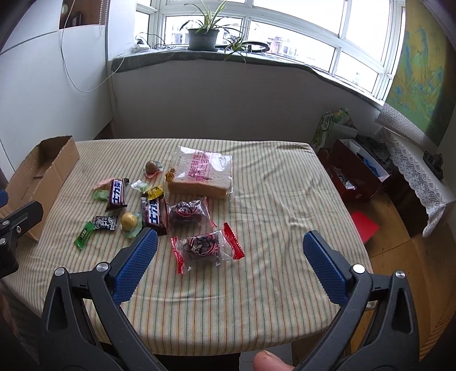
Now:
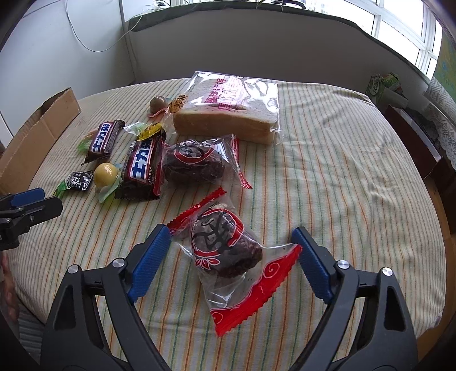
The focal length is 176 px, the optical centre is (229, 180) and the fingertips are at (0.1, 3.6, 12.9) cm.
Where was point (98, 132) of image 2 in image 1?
[112, 187]
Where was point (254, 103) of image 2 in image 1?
[217, 174]
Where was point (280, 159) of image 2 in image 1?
[233, 208]
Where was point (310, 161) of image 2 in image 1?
[251, 208]
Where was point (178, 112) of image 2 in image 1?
[172, 181]
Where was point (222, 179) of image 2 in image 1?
[201, 222]
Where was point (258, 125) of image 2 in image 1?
[219, 190]
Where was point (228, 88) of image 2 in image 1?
[201, 164]
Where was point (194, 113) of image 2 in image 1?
[181, 182]
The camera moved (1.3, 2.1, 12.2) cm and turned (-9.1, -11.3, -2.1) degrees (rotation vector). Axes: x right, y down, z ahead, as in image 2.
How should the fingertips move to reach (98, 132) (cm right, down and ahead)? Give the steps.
In image 1: (112, 187)
Lens distortion: too large to triangulate
Depth ≈ 16.4 cm
Right of the camera ≈ -15.8 cm
Down from the camera ≈ -5.7 cm
From the fingertips = (right, down, depth) - fingertips = (-15.8, -5.7, 16.4) - (0.1, 3.6, 12.9) = (-15.9, -9.3, 3.5) cm
Would closing now pinch that exact spot? no
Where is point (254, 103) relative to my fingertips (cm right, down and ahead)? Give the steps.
In image 1: (217, 174)
Lens distortion: too large to triangulate
Depth ≈ 15.8 cm
Right of the camera ≈ 2.5 cm
Down from the camera ≈ -7.4 cm
From the fingertips = (right, down, depth) - fingertips = (2.5, -7.4, 15.8) - (0.1, 3.6, 12.9) = (2.4, -11.0, 2.9) cm
Would closing now pinch that exact spot? no
